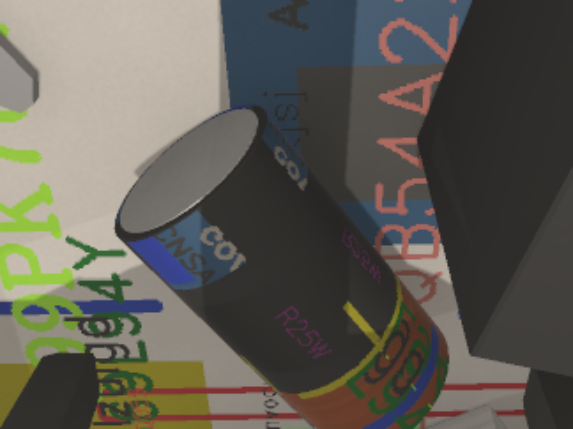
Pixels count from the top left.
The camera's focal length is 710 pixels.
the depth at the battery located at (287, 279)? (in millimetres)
93
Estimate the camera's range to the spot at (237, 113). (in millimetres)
100
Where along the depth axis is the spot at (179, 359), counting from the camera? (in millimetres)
138
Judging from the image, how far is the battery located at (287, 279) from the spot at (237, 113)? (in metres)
0.025
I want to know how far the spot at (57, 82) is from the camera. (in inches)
4.1
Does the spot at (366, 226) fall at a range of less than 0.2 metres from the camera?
Yes.
